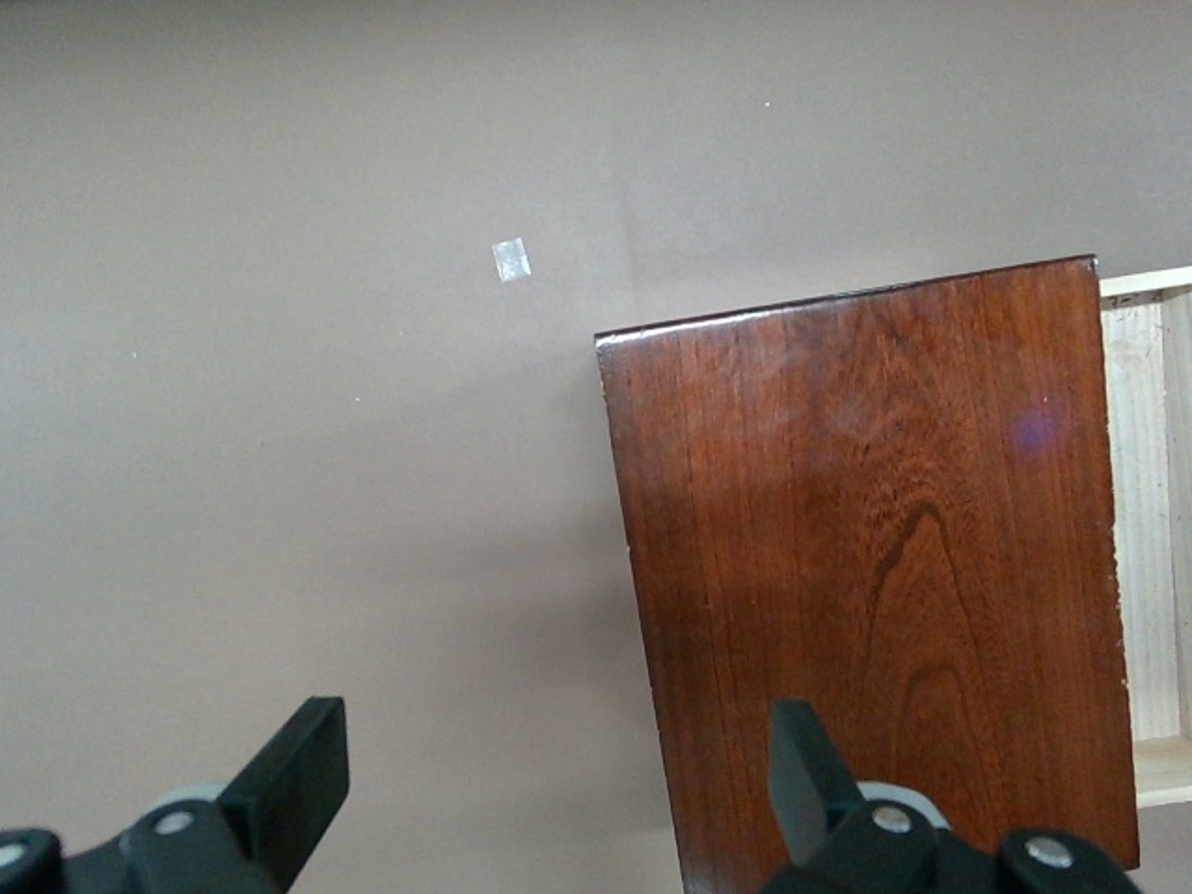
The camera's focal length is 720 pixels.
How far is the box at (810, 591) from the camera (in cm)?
38.1
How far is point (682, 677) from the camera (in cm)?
38.8
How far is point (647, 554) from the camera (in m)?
0.380
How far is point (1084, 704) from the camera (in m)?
0.390
